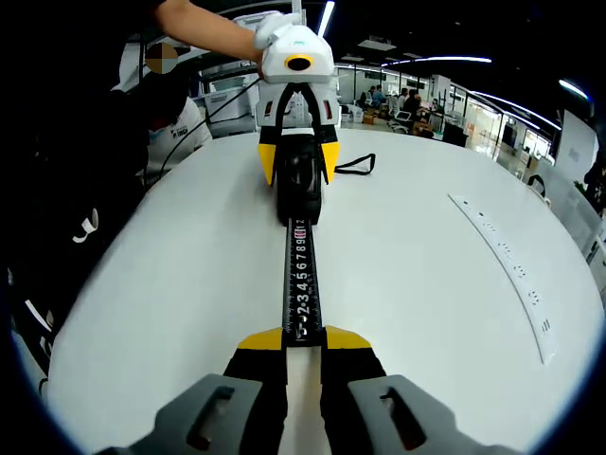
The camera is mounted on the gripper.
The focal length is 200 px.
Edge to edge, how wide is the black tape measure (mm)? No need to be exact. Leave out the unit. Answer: 24
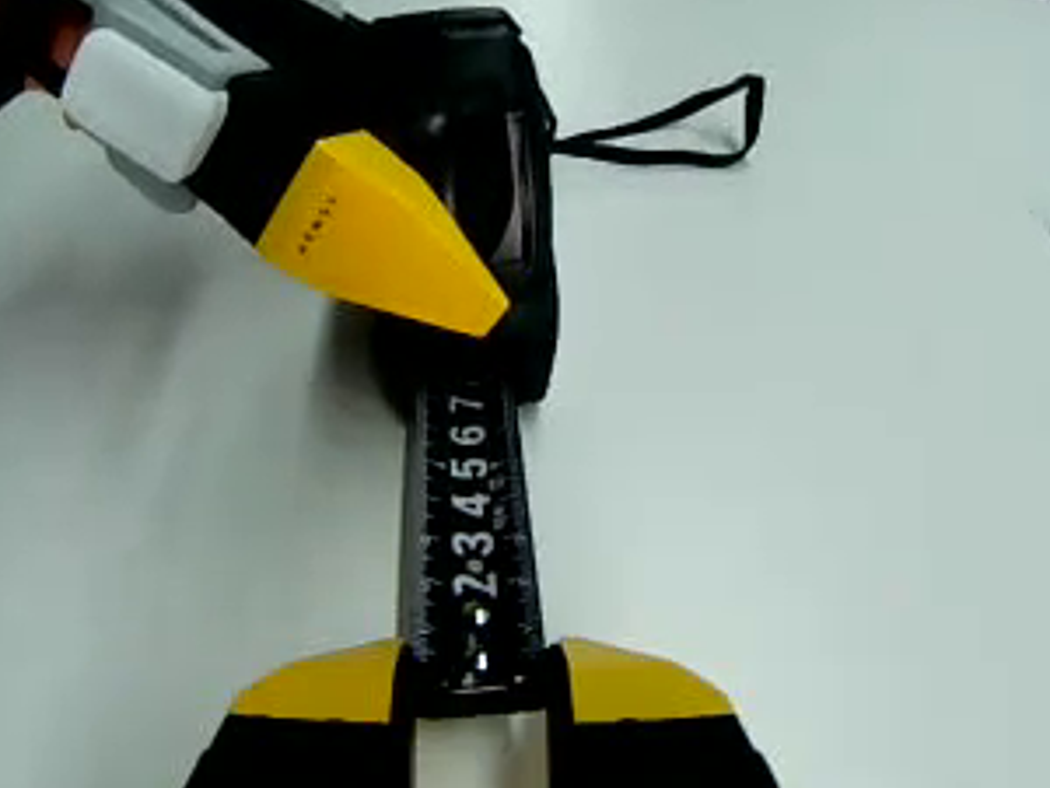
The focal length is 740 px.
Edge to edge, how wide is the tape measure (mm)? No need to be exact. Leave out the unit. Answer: 23
